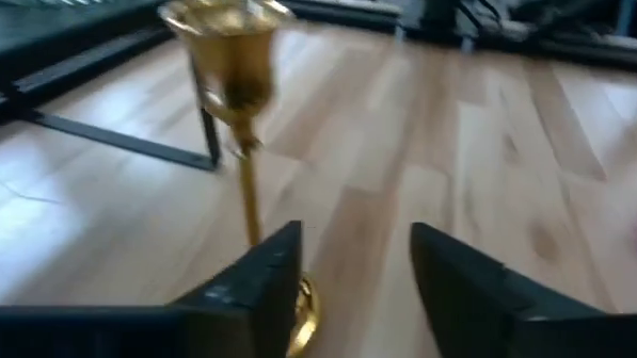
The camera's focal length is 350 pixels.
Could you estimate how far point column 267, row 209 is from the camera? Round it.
Roughly 27cm.
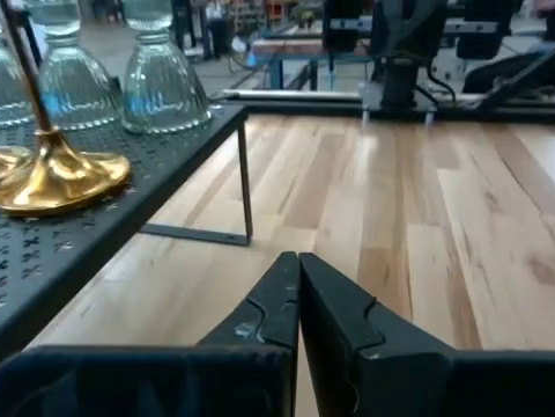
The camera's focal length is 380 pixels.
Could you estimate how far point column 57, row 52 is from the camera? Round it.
Roughly 27cm.
